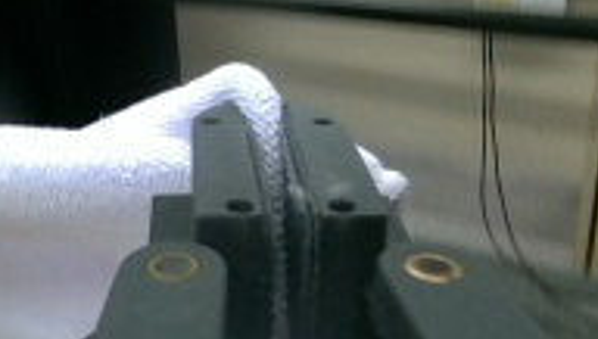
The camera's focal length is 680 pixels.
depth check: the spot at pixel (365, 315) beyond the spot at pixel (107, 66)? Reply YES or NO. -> NO
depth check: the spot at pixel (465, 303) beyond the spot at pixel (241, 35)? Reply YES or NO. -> NO
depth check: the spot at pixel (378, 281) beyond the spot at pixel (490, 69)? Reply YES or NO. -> NO
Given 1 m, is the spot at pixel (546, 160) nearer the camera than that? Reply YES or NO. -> NO
